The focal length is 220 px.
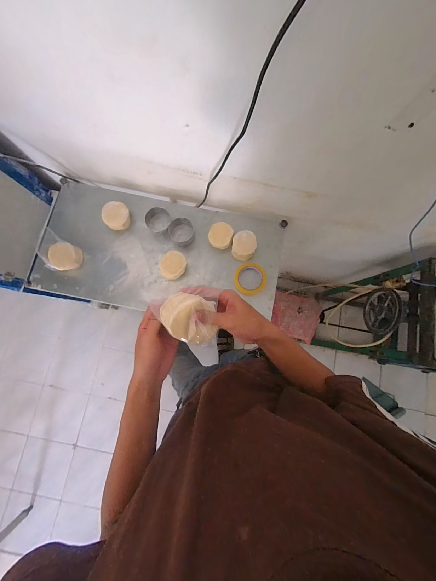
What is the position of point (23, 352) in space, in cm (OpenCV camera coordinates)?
(-129.1, 41.1, 146.1)

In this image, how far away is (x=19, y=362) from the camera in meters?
1.447

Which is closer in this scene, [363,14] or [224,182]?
[363,14]

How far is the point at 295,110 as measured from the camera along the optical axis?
1.439 ft

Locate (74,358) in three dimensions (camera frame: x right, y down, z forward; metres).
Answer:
(-0.934, 0.440, 1.427)

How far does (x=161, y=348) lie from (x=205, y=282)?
36.9 centimetres

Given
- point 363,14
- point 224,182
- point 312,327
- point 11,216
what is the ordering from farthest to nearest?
point 312,327
point 11,216
point 224,182
point 363,14

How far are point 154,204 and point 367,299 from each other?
35.32 inches

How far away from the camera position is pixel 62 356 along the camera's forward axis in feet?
4.684

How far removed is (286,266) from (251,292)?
75.7 centimetres

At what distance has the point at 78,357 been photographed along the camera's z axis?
4.678 feet

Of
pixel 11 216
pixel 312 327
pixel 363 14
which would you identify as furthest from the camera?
pixel 312 327

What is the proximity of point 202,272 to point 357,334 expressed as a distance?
121.9cm

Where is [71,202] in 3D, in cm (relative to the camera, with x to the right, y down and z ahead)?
(-51.2, -30.8, 76.9)

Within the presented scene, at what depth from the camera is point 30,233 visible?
0.767 metres

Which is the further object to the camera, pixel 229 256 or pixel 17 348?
pixel 17 348

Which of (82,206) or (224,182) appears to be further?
(82,206)

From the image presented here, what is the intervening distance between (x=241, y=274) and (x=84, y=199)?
0.615 meters

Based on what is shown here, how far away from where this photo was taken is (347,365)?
58.48 inches

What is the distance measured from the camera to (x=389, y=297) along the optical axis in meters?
0.790

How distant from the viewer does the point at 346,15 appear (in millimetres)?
333

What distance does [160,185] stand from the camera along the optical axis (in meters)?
0.709

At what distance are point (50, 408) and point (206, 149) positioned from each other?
173.9cm
